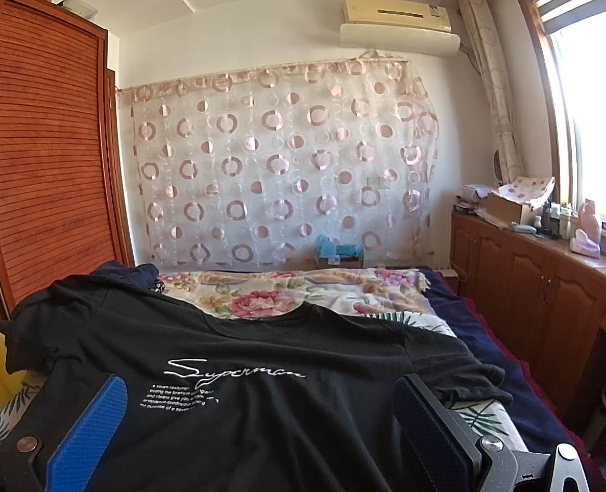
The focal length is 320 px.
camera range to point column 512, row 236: 138.4 centimeters.
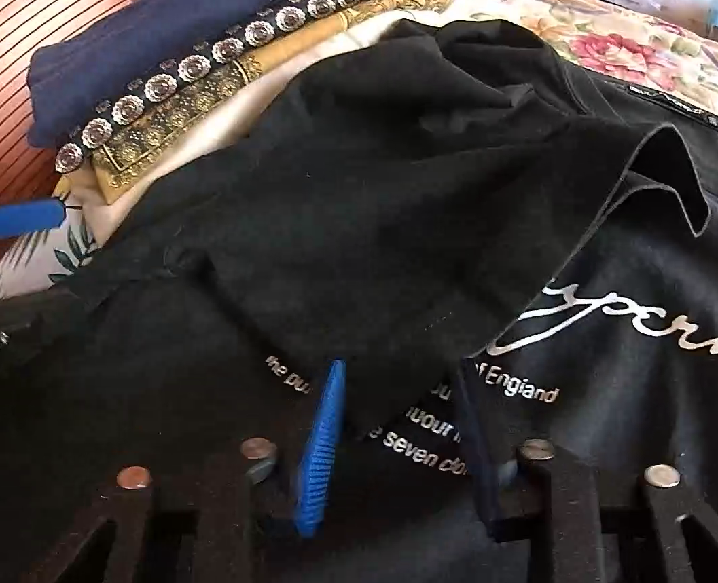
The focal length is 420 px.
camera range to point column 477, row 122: 18.1 centimeters.
